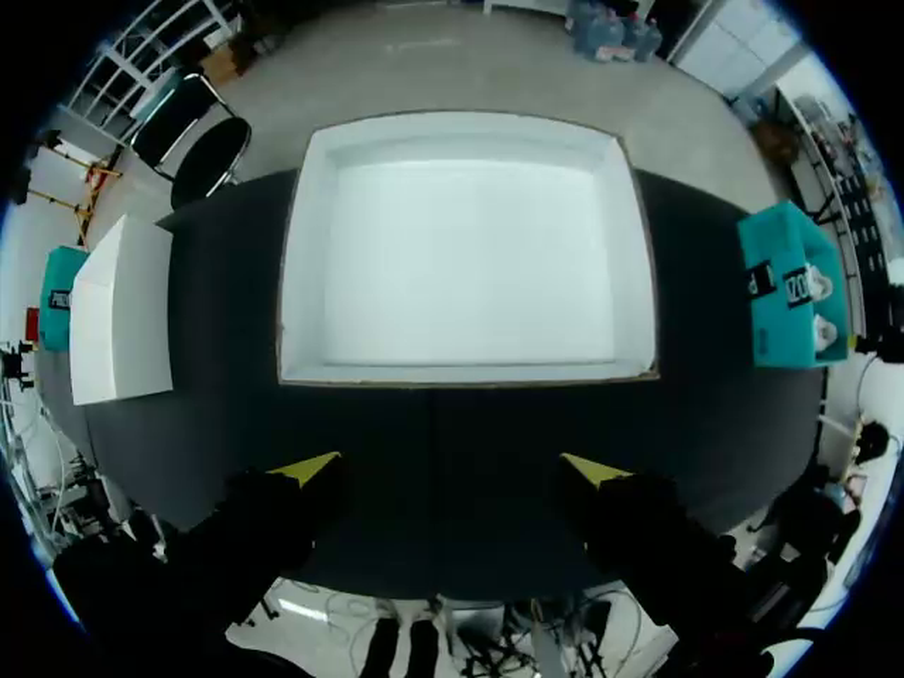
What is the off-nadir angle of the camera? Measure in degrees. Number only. 2
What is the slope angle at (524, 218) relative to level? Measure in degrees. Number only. 0
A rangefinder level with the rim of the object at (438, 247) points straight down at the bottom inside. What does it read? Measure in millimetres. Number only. 97
